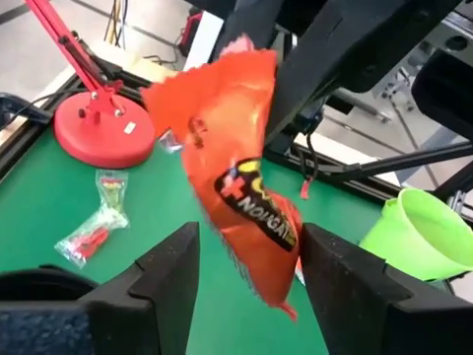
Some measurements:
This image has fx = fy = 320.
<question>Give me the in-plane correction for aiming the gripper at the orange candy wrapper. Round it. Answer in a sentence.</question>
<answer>Centering the claw on the orange candy wrapper means moving it 1 inch left and 2 inches up.</answer>
